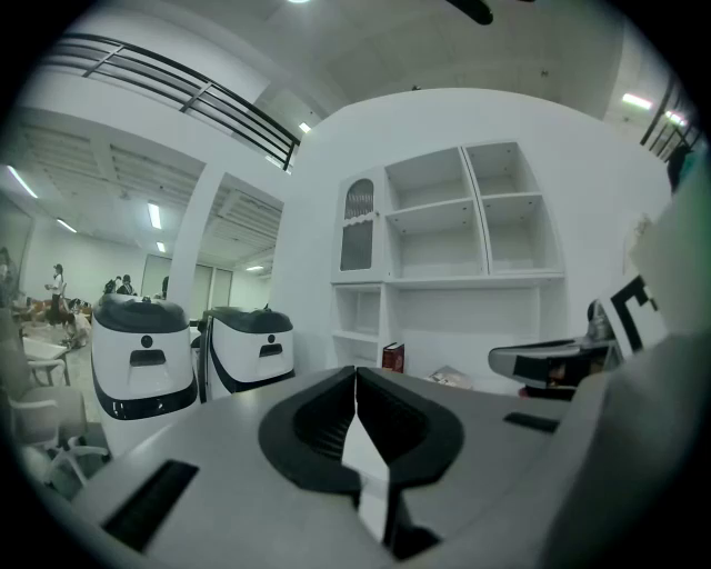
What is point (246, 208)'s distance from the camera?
221.3cm

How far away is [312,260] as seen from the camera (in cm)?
137.8

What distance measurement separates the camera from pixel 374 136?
1.22 meters

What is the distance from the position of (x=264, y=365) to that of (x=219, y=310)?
46.7 centimetres

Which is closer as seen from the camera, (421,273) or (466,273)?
(466,273)

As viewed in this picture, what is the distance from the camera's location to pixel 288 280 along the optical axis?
155.5cm

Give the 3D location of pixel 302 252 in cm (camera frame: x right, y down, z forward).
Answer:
(-46.8, -28.1, 148.4)

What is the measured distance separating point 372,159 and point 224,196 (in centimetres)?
215.8

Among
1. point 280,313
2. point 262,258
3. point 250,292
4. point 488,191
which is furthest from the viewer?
point 250,292

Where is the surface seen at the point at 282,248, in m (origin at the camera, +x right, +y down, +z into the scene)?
(-0.769, -0.381, 1.714)

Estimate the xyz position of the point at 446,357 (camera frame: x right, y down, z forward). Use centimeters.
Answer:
(45.5, 36.5, 73.1)

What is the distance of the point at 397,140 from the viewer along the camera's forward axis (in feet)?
3.53

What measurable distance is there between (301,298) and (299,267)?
290mm

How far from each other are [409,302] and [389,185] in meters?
0.66

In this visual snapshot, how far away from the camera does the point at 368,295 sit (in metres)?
1.01

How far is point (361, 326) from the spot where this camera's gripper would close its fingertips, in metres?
0.92

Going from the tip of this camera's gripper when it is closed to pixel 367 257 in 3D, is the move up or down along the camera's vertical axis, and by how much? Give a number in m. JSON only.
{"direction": "up", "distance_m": 0.176}

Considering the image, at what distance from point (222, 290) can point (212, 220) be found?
4.00 meters

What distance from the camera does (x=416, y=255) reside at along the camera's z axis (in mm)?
894

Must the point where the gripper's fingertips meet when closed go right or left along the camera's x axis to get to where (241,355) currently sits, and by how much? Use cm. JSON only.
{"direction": "left", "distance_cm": 64.3}

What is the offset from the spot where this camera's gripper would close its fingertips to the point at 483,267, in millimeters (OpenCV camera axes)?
(454, -112, 400)

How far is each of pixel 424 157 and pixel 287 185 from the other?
182.6 centimetres

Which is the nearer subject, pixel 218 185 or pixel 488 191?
pixel 488 191

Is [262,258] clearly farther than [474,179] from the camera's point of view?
Yes

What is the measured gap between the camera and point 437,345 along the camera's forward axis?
2.517ft

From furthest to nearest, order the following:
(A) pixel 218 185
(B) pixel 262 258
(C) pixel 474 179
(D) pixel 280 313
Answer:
(B) pixel 262 258, (A) pixel 218 185, (D) pixel 280 313, (C) pixel 474 179

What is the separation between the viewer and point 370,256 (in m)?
0.76
